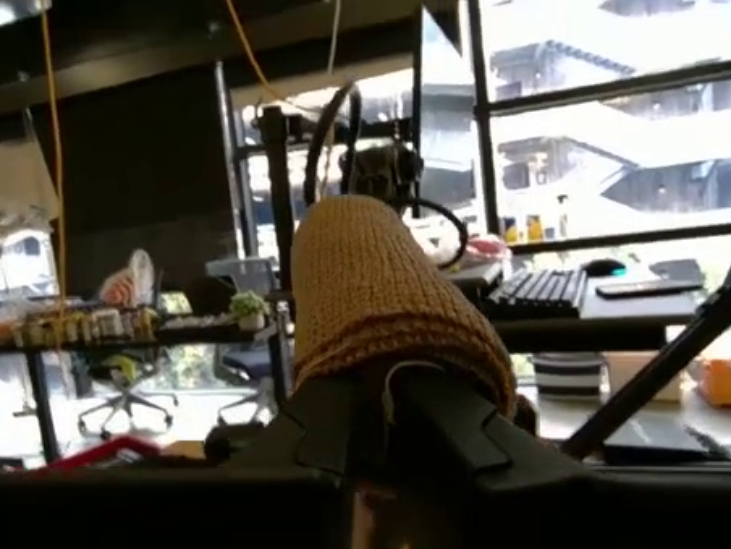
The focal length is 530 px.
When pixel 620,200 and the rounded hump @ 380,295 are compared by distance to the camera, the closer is the rounded hump @ 380,295.
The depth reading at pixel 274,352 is 2.34 m.
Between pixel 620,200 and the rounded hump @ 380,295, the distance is 3.48 m.
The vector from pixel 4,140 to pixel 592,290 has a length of 4.27 m.
